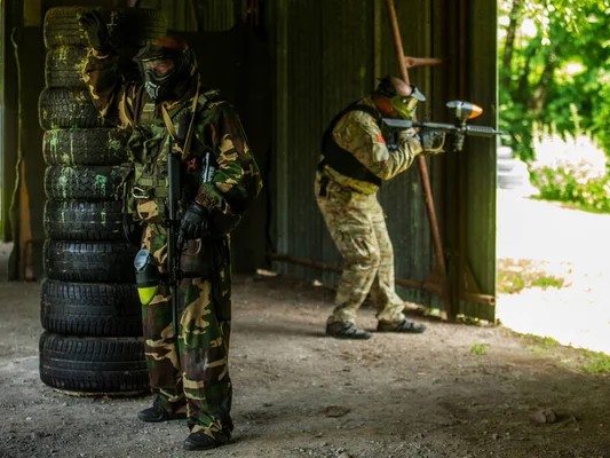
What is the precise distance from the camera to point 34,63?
35.9 feet

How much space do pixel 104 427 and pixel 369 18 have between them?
5.66 meters

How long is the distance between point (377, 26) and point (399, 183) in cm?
153

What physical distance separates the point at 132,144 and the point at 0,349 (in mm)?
2989

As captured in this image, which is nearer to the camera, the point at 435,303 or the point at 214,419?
the point at 214,419

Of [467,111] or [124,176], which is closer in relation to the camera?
[124,176]

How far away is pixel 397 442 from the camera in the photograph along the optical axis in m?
5.26

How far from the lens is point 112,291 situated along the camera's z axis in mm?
5972

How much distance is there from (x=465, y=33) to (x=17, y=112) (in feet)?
17.7

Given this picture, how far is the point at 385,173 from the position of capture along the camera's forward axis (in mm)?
7959

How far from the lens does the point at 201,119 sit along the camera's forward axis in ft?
16.8

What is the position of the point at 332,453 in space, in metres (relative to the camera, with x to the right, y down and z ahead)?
(0.14, 1.12, 5.06)

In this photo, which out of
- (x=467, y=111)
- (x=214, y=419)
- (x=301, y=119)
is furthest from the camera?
(x=301, y=119)

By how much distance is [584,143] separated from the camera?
64.3ft

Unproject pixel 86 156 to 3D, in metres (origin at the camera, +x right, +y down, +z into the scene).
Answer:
(-1.29, -0.43, 5.98)

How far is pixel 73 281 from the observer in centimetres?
607

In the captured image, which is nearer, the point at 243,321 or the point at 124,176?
the point at 124,176

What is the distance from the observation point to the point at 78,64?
6.02 meters

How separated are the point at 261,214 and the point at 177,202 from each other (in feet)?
23.0

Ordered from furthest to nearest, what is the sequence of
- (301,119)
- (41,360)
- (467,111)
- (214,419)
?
(301,119)
(467,111)
(41,360)
(214,419)

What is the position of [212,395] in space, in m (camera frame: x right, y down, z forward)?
(-0.47, 0.84, 5.13)

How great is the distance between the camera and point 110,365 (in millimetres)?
5995

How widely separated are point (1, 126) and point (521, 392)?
814 centimetres
